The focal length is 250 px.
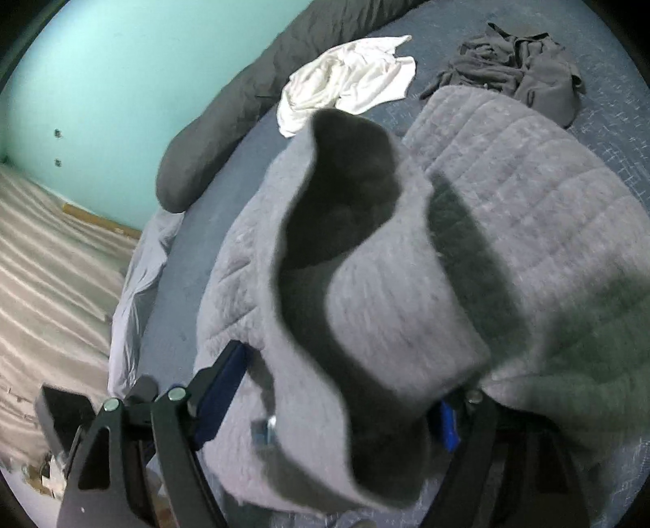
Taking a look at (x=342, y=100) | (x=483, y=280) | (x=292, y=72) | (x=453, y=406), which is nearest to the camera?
(x=453, y=406)

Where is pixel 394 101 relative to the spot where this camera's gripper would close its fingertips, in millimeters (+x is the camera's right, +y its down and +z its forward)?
(85, -248, 107)

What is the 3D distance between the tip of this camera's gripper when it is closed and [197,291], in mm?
415

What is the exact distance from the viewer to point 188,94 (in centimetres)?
75.7

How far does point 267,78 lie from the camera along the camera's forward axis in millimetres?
546

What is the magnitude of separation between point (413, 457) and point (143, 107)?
1.442 m

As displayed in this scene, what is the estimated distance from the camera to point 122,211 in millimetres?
1339

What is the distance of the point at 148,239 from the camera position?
110.9cm

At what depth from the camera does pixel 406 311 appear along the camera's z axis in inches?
2.92

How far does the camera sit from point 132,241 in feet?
5.084

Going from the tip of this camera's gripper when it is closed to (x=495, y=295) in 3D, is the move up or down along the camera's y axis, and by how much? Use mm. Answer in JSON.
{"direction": "up", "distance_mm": 29}

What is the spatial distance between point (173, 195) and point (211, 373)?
1062mm

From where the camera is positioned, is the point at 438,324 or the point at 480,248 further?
the point at 480,248

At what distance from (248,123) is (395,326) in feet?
2.661

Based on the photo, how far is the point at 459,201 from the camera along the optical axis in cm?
10.8

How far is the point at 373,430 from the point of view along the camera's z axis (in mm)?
81

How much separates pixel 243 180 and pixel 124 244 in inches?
66.73

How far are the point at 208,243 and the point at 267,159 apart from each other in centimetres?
23.2

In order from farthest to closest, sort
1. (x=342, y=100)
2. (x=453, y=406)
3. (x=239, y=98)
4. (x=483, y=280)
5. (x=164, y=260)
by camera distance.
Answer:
1. (x=164, y=260)
2. (x=239, y=98)
3. (x=342, y=100)
4. (x=483, y=280)
5. (x=453, y=406)

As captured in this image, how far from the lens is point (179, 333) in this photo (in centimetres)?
45.7

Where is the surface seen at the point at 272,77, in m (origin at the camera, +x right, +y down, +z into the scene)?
(-0.146, -0.581, 0.539)

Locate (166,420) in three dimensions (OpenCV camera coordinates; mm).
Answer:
(-51, 46, 60)

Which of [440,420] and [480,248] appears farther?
[480,248]

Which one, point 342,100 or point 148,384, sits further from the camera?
point 342,100

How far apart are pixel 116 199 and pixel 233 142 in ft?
4.169

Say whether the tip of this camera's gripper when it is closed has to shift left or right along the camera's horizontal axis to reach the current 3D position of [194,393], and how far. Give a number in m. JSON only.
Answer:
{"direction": "left", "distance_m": 0.049}

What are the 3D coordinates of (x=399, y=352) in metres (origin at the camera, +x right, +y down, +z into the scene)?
(0.025, 0.025, 0.078)
